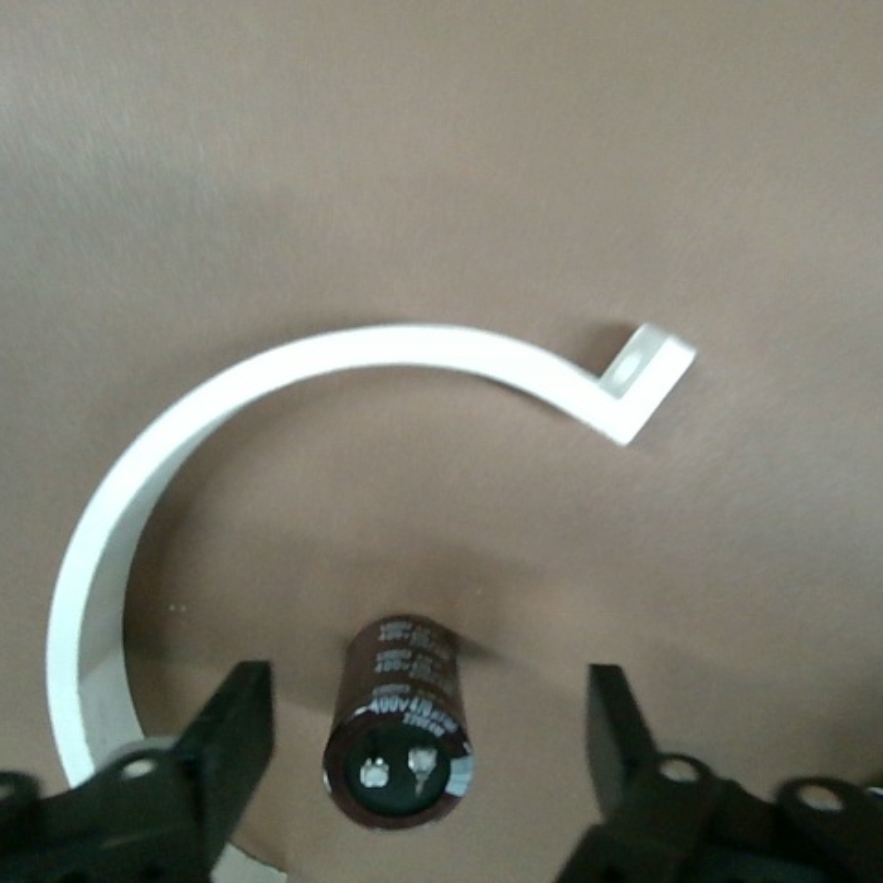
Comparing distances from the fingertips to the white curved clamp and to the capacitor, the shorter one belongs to the capacitor.
